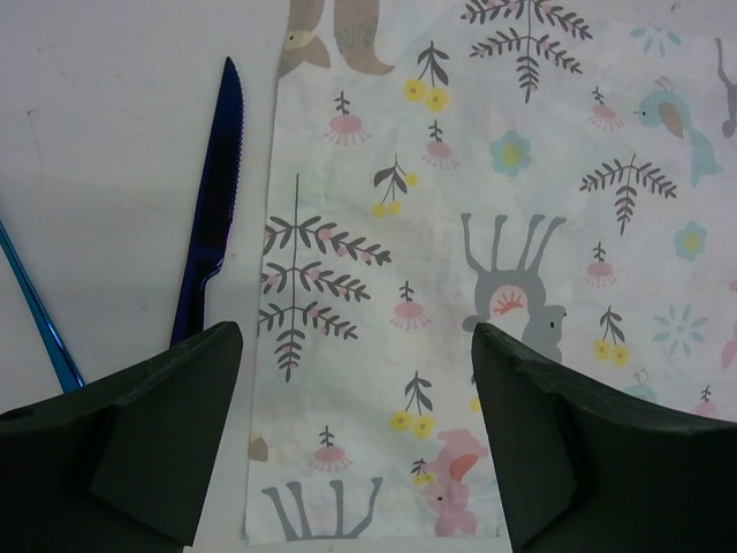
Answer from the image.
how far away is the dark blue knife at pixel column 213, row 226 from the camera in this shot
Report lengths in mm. 247 millimetres
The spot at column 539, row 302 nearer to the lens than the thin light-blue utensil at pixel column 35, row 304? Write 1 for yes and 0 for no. 0
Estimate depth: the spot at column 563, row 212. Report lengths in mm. 282 millimetres
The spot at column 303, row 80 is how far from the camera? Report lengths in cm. 25.0 centimetres
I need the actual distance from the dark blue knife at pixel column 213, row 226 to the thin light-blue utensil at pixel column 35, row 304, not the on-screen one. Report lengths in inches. 4.0 inches
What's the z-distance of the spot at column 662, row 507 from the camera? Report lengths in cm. 5.6 centimetres
